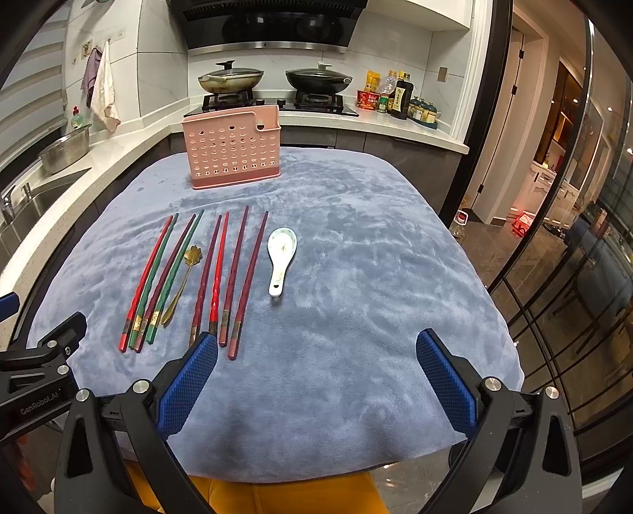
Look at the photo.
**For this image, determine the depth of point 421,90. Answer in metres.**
1.190

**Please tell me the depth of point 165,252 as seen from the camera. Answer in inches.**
11.8

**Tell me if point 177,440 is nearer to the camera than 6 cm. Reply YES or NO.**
NO

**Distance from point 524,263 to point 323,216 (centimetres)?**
232.4

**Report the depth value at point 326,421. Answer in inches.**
7.0

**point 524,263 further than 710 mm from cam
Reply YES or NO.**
YES

